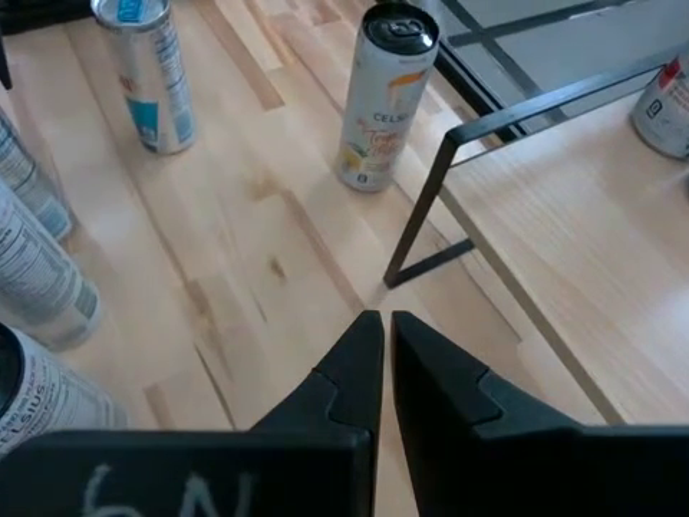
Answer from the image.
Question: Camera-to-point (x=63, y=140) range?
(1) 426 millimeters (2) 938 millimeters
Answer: (1)

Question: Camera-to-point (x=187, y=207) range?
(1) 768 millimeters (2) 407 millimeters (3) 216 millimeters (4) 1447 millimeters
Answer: (2)

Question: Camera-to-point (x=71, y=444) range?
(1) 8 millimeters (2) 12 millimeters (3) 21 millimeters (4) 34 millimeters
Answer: (4)

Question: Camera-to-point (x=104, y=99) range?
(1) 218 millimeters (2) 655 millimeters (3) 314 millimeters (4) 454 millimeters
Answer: (4)

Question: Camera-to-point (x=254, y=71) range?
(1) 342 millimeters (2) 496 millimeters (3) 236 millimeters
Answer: (2)

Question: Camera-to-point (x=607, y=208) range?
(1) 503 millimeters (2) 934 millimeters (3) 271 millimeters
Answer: (3)

